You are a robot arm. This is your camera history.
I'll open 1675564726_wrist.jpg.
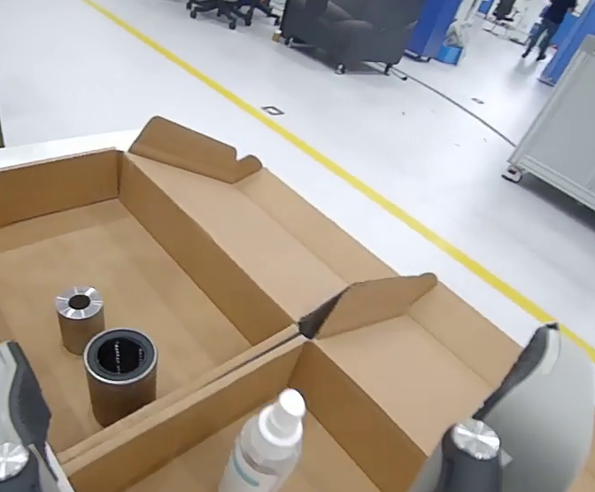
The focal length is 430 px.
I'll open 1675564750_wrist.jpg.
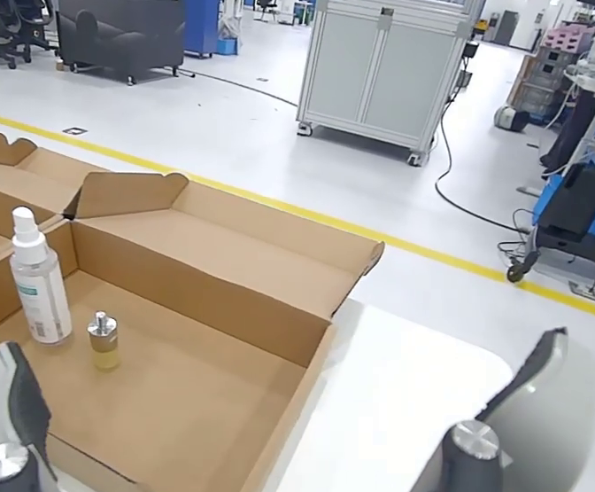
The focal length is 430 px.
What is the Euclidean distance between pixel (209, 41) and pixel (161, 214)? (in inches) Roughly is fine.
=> 167 inches.
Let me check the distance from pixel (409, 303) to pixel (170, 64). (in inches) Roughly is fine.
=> 122 inches.
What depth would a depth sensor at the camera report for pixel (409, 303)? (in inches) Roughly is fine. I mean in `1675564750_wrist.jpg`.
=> 61 inches.
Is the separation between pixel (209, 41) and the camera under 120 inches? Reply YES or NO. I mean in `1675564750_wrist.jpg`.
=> NO.
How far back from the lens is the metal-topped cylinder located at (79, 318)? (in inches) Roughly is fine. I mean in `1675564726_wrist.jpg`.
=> 13 inches.
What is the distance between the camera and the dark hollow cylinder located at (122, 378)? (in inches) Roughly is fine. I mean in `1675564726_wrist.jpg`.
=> 11 inches.
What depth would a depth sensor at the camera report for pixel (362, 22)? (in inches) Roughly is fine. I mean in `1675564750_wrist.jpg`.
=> 99 inches.
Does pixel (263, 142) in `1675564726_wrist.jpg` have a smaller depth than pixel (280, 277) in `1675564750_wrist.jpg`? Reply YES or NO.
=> NO.
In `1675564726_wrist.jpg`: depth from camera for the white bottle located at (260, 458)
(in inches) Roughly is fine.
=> 9 inches.
